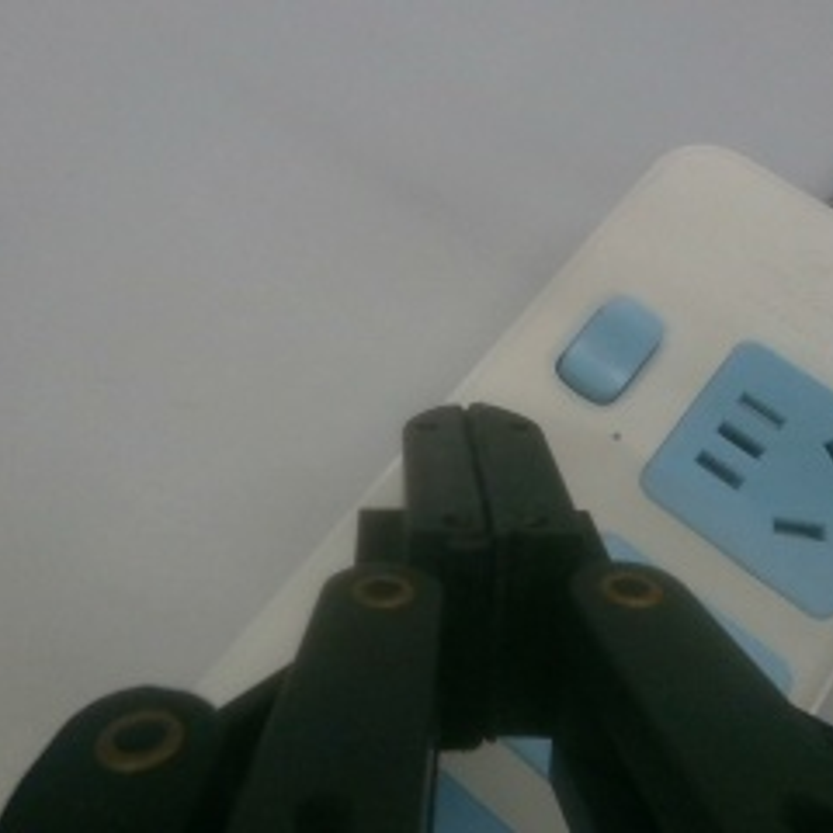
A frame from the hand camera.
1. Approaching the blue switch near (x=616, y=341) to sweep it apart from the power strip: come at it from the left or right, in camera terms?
Right.
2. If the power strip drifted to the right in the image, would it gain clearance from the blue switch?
Yes.
